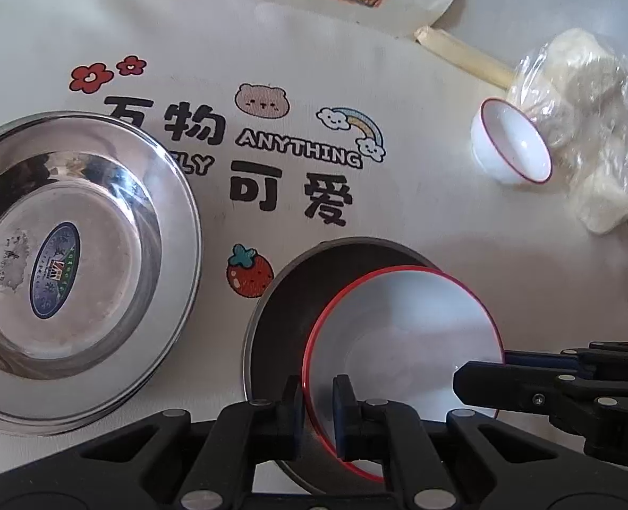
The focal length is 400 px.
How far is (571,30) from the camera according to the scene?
0.279 m

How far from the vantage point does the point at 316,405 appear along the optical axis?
0.141m

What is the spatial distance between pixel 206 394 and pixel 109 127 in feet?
0.495

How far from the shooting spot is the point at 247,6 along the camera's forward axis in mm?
300

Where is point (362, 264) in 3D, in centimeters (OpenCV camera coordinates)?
(2.1, 0.4, 17.3)

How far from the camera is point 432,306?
165 mm

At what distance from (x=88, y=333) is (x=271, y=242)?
0.115 meters

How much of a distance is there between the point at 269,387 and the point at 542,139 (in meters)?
0.336

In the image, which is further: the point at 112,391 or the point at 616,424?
the point at 112,391

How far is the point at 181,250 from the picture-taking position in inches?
7.10

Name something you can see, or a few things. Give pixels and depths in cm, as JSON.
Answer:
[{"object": "white red-rimmed plate", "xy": [399, 339], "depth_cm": 16.4}, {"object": "dark steel bowl", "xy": [282, 308], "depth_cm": 16.4}, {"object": "pale stick", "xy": [464, 55], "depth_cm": 35.4}, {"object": "printed cloth", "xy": [261, 58], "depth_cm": 28.2}, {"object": "small white red-rimmed bowl", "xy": [511, 143], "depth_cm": 34.2}]

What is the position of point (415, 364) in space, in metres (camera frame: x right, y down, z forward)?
(0.044, 0.047, 0.164)

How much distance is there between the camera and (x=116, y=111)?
0.739ft

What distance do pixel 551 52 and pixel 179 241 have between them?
36.3 centimetres

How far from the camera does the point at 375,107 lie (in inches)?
11.97

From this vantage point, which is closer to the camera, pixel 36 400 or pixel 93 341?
pixel 36 400

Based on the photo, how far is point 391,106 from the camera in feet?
1.022

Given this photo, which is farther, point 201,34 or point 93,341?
point 201,34
